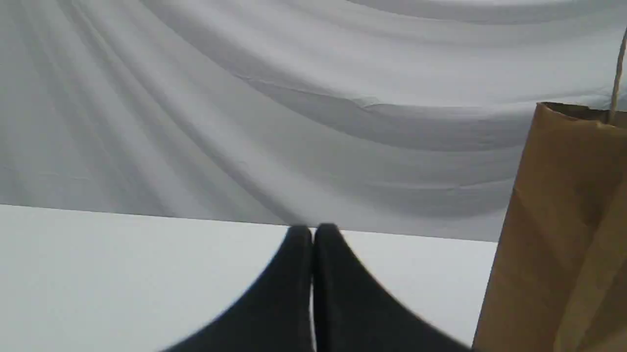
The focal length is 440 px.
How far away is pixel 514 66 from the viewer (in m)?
1.158

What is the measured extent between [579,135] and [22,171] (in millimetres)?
1342

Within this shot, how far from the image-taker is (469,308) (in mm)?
561

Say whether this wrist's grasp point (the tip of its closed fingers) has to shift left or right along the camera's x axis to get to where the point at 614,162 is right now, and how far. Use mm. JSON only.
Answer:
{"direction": "right", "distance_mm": 196}

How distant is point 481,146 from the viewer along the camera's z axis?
4.074 ft

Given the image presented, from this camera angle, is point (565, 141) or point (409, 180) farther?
point (409, 180)

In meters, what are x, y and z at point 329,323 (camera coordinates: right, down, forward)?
(0.004, 0.030, 0.077)

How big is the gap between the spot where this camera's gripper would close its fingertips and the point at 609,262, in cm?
24.7

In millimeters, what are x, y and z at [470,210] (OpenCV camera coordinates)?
(495, 183, 1350)

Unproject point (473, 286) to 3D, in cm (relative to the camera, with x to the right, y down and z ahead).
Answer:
(22.7, 18.8, 61.2)

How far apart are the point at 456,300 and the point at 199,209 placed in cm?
87.5

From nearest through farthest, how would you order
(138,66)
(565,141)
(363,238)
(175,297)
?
1. (565,141)
2. (175,297)
3. (363,238)
4. (138,66)

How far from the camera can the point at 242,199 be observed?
4.181 feet

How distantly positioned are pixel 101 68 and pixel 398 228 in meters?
0.948

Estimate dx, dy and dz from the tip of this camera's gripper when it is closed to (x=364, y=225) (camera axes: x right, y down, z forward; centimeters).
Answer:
(16.9, 20.1, 122.5)

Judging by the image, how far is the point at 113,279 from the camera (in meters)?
0.562

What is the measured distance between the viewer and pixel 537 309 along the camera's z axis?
0.334 meters

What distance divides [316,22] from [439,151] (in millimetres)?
496

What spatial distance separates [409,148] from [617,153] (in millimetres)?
954

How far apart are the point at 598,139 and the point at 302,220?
1.057m

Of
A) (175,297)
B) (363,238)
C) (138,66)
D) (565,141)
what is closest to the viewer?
(565,141)

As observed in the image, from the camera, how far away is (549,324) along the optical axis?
0.324 metres

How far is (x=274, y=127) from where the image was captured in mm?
1194

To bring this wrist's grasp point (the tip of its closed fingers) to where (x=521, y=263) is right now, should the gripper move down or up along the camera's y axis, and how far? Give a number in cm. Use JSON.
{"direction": "down", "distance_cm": 6.0}

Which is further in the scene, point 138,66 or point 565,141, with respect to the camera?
point 138,66

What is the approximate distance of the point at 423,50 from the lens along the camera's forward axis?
3.734 ft
